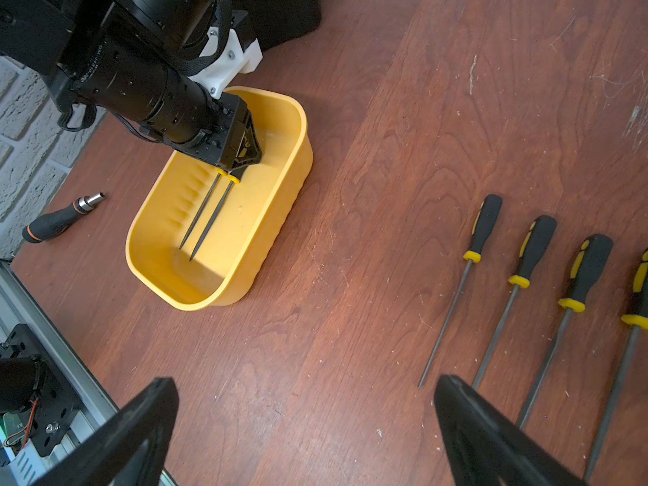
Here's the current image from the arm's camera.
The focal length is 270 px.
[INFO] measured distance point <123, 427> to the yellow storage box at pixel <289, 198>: 25.9 centimeters
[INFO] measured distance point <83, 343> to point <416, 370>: 43.9 centimeters
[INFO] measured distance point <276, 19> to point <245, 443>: 50.6 centimeters
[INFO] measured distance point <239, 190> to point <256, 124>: 9.1 centimeters
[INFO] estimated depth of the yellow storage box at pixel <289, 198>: 31.0 centimeters
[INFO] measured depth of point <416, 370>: 25.2 centimeters
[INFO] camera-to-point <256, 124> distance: 37.2 centimeters
